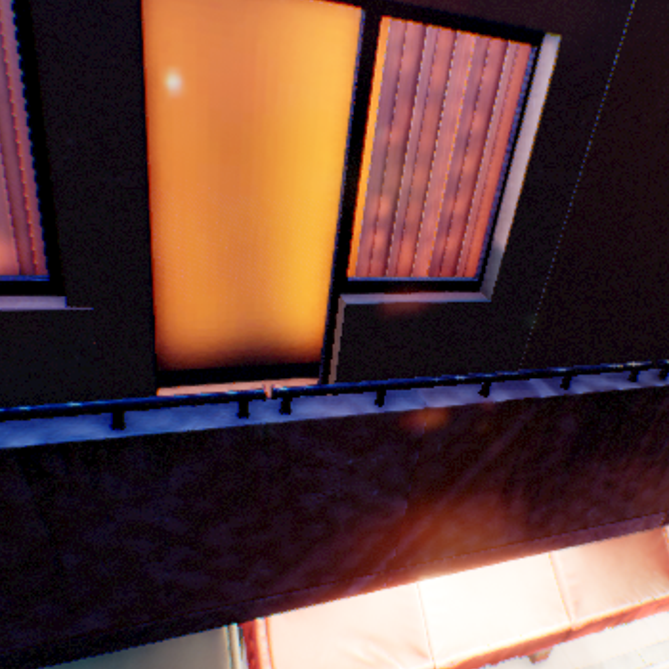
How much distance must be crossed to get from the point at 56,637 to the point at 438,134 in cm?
329

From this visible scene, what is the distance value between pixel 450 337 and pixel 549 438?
135 cm

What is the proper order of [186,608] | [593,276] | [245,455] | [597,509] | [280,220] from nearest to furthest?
[245,455]
[186,608]
[597,509]
[280,220]
[593,276]

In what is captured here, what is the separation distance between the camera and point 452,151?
4.01 metres

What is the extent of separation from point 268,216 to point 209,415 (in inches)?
71.0

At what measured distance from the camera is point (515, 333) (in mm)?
4352

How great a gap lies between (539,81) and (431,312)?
154cm

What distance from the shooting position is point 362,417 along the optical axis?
2.55 meters

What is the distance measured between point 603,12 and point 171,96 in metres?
2.42

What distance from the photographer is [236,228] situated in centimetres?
390

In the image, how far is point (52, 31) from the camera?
9.22ft

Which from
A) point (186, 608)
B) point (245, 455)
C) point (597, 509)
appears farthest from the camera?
point (597, 509)

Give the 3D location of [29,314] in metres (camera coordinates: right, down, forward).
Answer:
(-1.51, -0.09, 3.36)

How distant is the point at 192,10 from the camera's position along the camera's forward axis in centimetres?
329

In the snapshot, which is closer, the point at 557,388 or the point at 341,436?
the point at 341,436

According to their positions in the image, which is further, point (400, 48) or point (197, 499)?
point (400, 48)

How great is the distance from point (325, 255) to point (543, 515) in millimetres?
2147

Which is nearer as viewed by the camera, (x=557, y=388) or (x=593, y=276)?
(x=557, y=388)

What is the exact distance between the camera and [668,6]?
11.2 ft

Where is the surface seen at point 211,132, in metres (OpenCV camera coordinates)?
(-0.65, -1.11, 3.59)

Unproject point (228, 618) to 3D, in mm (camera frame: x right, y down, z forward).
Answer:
(-492, 1375, 2977)

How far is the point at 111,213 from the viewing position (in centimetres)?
322

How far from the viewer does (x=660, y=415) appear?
3165 millimetres
